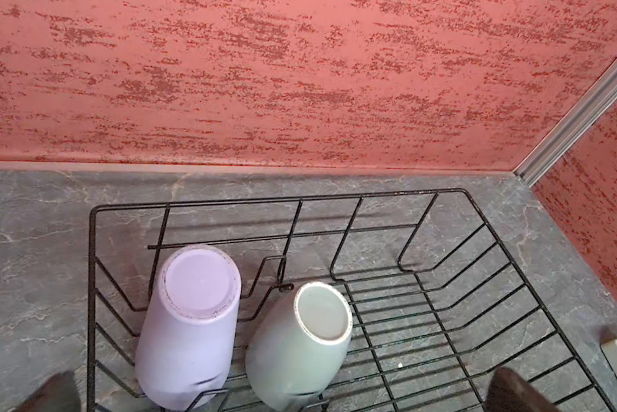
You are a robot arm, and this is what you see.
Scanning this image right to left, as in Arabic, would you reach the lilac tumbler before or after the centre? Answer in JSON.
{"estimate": "after"}

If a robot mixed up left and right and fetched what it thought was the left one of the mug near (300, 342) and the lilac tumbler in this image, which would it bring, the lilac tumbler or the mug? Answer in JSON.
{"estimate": "the mug"}

